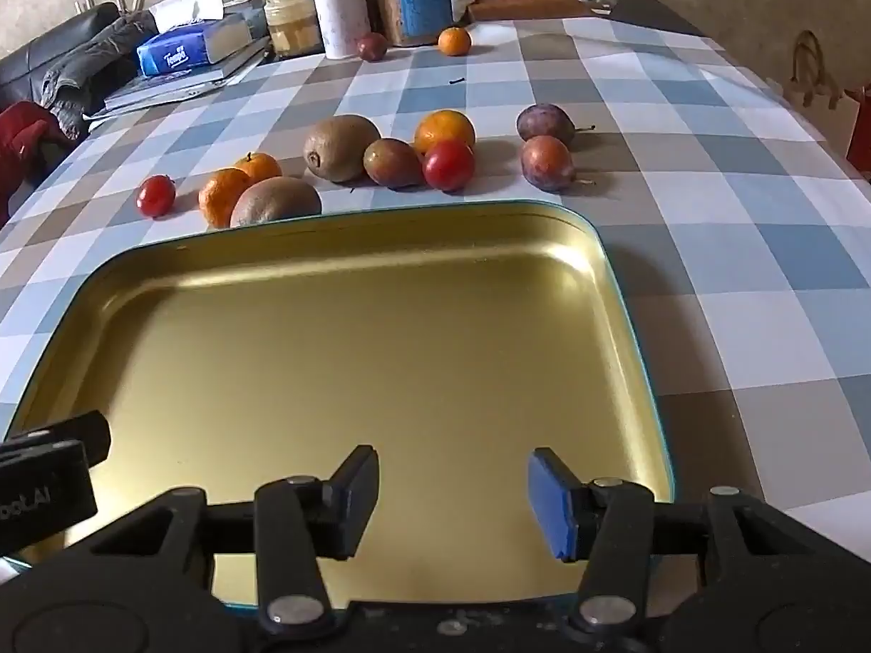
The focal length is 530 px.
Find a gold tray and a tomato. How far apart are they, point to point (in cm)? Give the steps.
Gold tray: pixel (450, 338), depth ≈ 26.6 cm
Tomato: pixel (447, 167), depth ≈ 34.4 cm
Gap in the image plane ≈ 11.2 cm
Depth gap = 34.4 - 26.6 = 7.8 cm
Distance = √(gap in the image plane² + depth gap²) = √(11.2² + 7.8²) = 13.6 cm
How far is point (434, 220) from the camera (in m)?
0.293
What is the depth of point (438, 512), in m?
0.204
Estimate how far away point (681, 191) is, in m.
0.341
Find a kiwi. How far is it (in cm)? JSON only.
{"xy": [336, 145], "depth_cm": 35.7}
